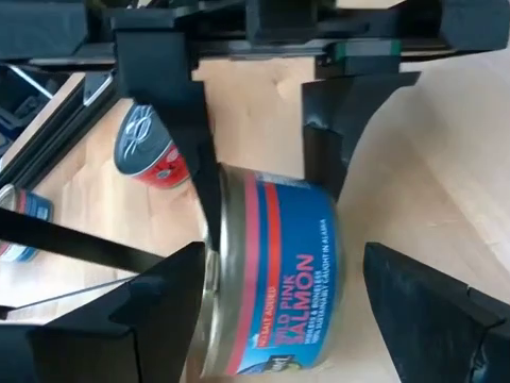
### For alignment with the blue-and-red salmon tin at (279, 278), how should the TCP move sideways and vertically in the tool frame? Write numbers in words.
Three millimetres left / seven millimetres down.

